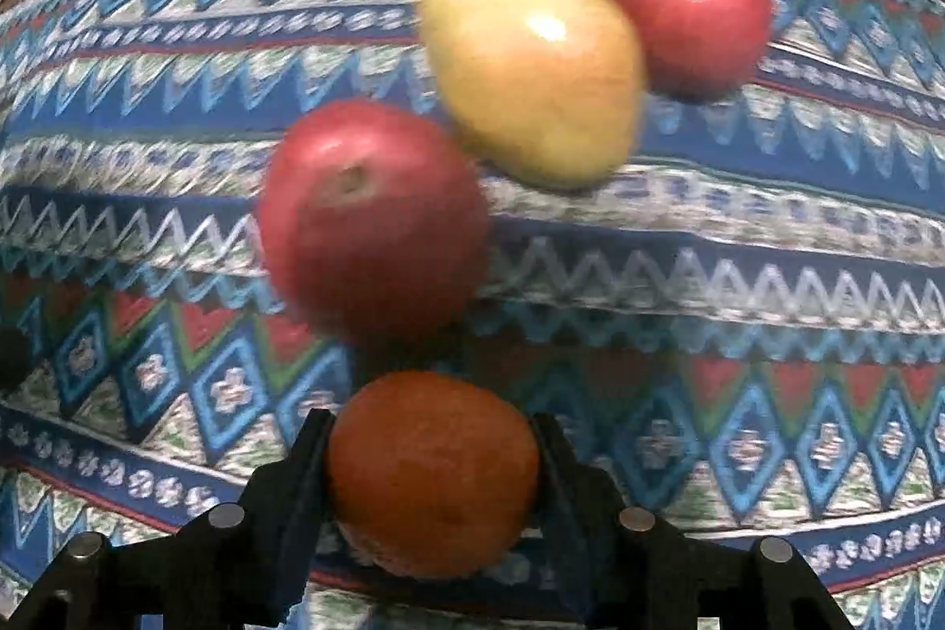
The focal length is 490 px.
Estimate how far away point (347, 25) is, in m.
0.192
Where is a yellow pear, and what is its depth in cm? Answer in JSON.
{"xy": [535, 58], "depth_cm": 11.5}
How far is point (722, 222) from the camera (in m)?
0.153
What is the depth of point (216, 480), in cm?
14.6
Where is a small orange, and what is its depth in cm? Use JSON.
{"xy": [429, 460], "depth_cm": 9.0}
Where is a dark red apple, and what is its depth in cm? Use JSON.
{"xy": [371, 216], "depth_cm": 11.0}
